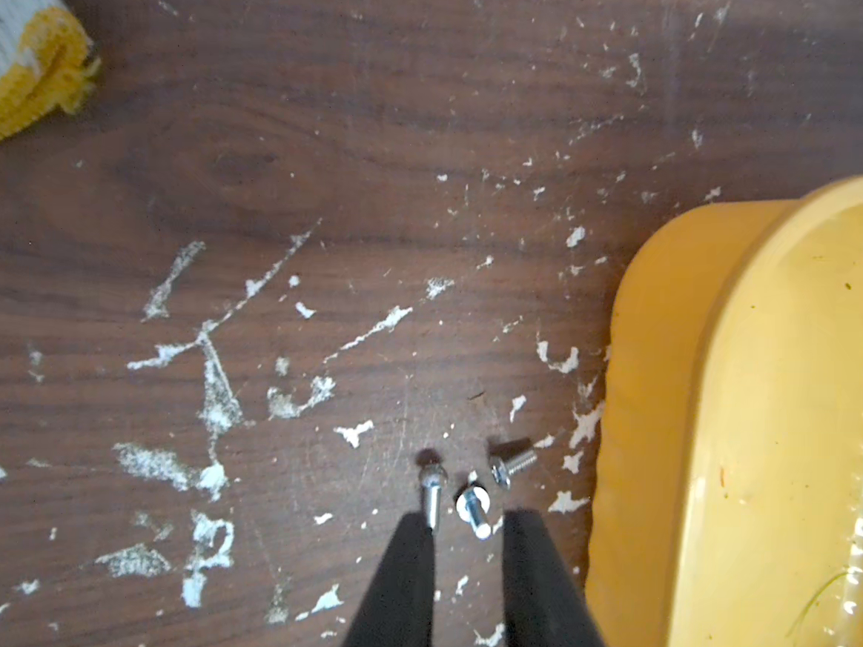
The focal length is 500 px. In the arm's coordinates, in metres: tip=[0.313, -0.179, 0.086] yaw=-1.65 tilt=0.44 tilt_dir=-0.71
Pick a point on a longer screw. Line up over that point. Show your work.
Longer screw: at (434, 474)
Going straight down, the gripper lands at: (402, 389)
Error right in the picture ≈ 0.009 m
Error up in the picture ≈ -0.027 m
Picture right, in the arm's axes = (cos(yaw), sin(yaw)) = (cos(-1.65), sin(-1.65)) = (-0.079, -0.997)
Picture up, in the arm's axes = (-sin(yaw), cos(yaw)) = (0.997, -0.079)
Move = error right · picture right + error up · picture up = 0.009 · (-0.079, -0.997) + (-0.027) · (0.997, -0.079) = (-0.028, -0.007) m
Target = tip + move = (0.313, -0.179) + (-0.028, -0.007) = (0.285, -0.186) m
Length of the move = √((-0.028)² + (-0.007)²) = 0.029 m
Lined up before moving (within 0.02 m)? 0.029 ≥ 0.02, so no
